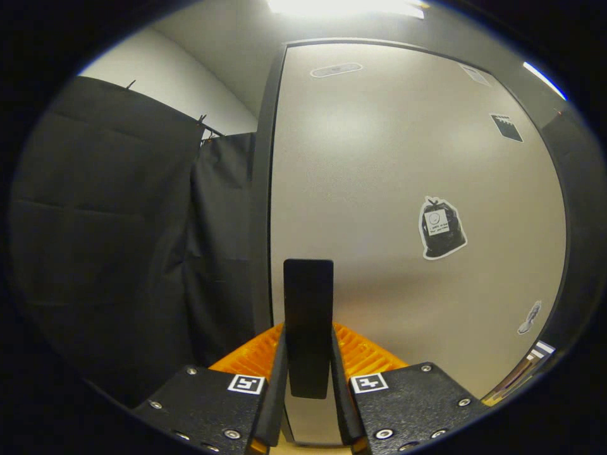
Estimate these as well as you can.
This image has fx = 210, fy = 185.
In camera coordinates, pixel <474, 211> has a depth of 12.9cm.
From the camera's viewpoint, the farther of pixel <344, 268> and pixel <227, 361> is pixel <344, 268>.
In this image, the depth of pixel <201, 335> is roughly 75.6cm.
The straight-line distance between pixel <478, 212> and pixel <474, 211> is 0.5cm.
From where the picture was taken, pixel <401, 118> is about 14.9cm away.
